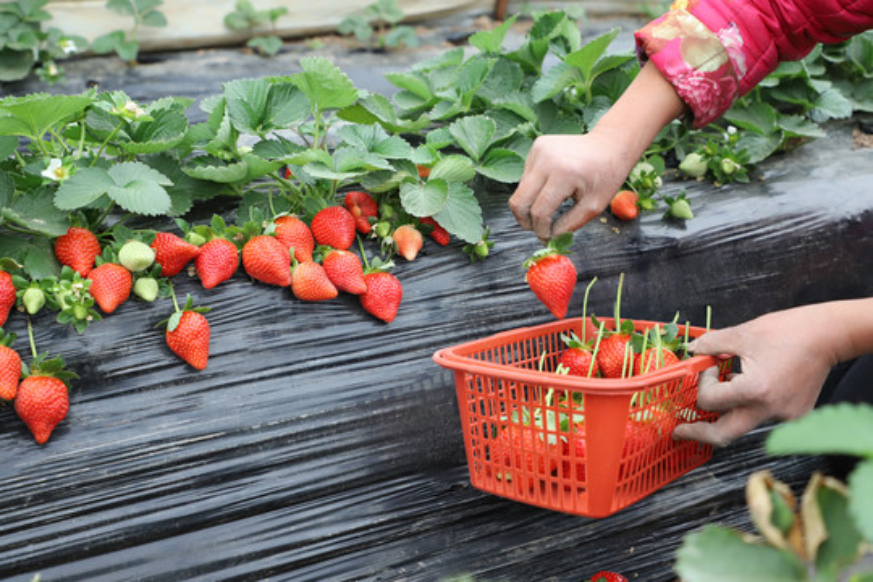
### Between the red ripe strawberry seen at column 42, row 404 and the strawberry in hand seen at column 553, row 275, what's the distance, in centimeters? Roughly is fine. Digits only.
41

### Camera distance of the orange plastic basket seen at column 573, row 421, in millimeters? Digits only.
932

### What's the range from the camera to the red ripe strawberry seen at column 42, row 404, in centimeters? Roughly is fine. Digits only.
93

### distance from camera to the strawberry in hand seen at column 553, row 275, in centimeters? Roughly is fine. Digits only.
106

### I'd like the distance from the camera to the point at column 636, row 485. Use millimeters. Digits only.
977

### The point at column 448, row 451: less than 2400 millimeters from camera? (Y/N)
Y

